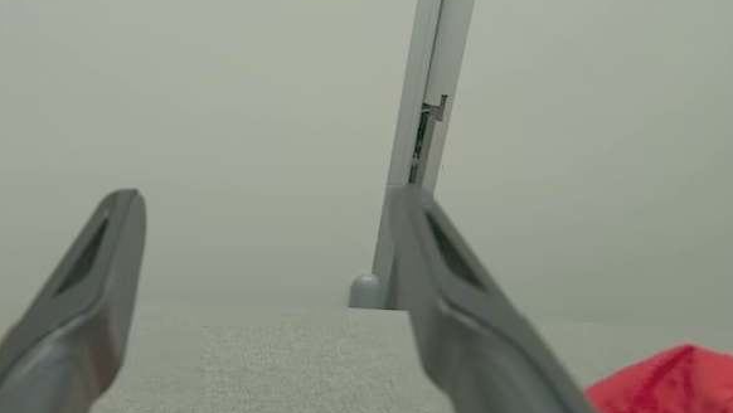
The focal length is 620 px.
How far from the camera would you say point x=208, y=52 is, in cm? Looks like 71.6 cm.
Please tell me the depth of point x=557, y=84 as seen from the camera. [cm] Approximately 82.9 cm.
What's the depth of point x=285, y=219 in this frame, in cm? Around 81.4 cm.
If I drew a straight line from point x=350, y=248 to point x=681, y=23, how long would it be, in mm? Straight line: 517 mm.
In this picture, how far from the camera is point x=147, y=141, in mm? Approximately 736 mm.
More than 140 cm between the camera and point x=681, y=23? No.
